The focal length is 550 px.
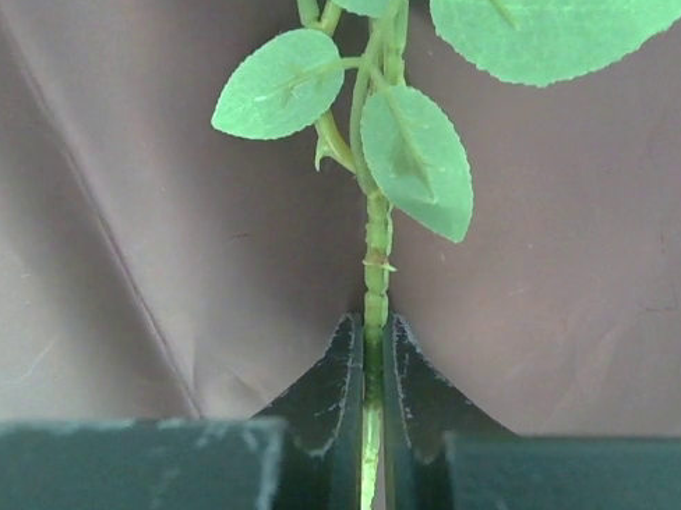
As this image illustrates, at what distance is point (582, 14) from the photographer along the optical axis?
3.70 inches

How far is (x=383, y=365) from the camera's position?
10.3cm

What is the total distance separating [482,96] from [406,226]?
0.037m

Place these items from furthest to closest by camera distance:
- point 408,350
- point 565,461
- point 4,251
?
point 4,251, point 408,350, point 565,461

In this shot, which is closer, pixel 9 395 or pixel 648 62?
pixel 648 62

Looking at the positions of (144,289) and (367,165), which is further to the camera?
(144,289)

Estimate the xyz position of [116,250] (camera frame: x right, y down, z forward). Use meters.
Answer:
(-0.056, -0.001, 0.142)

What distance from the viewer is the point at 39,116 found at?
13.0 centimetres

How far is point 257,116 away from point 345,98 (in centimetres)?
2.0

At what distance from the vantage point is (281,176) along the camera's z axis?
0.137m

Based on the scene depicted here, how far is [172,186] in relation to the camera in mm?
137

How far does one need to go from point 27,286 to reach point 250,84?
7.9 cm

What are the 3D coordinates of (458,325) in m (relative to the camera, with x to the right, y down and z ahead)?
(0.034, 0.020, 0.153)

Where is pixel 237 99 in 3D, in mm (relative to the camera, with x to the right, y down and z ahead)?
(-22, -34, 120)

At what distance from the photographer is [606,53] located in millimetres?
94

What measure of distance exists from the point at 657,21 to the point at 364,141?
0.059 meters

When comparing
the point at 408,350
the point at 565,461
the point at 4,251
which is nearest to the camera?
the point at 565,461

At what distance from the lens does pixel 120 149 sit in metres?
0.133

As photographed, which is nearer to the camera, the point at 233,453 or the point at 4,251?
the point at 233,453

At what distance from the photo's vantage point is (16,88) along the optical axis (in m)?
0.127

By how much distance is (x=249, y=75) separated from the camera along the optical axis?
0.388 ft

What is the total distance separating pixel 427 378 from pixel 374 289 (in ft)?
0.158

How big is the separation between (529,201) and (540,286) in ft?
0.083
